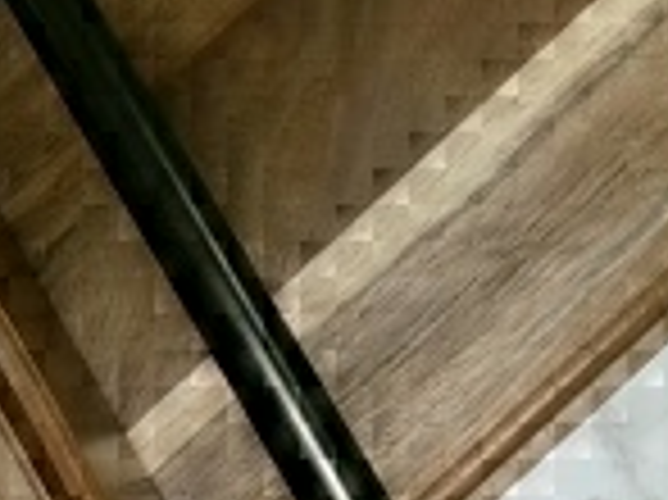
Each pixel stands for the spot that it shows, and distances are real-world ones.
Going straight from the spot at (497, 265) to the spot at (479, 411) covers 4.5cm.
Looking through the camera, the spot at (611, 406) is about 45.2cm away.
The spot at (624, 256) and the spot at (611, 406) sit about 4.8cm from each other.
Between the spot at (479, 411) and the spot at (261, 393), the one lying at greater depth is the spot at (479, 411).
